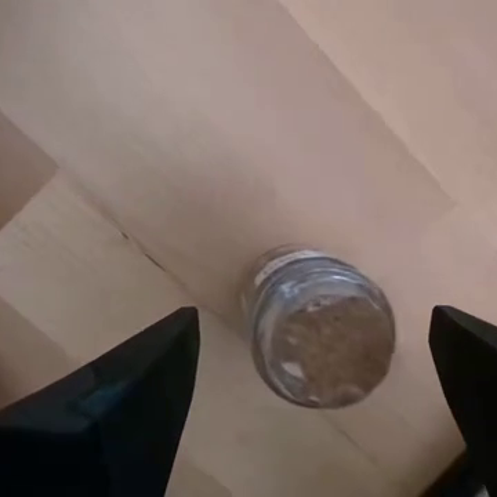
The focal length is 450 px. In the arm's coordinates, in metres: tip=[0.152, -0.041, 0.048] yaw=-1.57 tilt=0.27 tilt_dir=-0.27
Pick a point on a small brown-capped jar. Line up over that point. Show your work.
Small brown-capped jar: at (320, 343)
Spot straight below the gripper: (315, 316)
Gap right in the picture ≈ 0.002 m
Gap up in the picture ≈ -0.007 m
Picture right, in the arm's axes = (cos(yaw), sin(yaw)) = (cos(-1.57), sin(-1.57)) = (0.001, -1.000)
Picture up, in the arm's axes = (-sin(yaw), cos(yaw)) = (1.000, 0.001)
Move = gap right × picture right + gap up × picture up = 0.002 × (0.001, -1.000) + (-0.007) × (1.000, 0.001) = (-0.007, -0.002) m
Target = tip + move = (0.152, -0.041) + (-0.007, -0.002) = (0.145, -0.043) m
Distance to move = √((-0.007)² + (-0.002)²) = 0.007 m
Already lined up (within 0.02 m)? 0.007 < 0.02, so yes
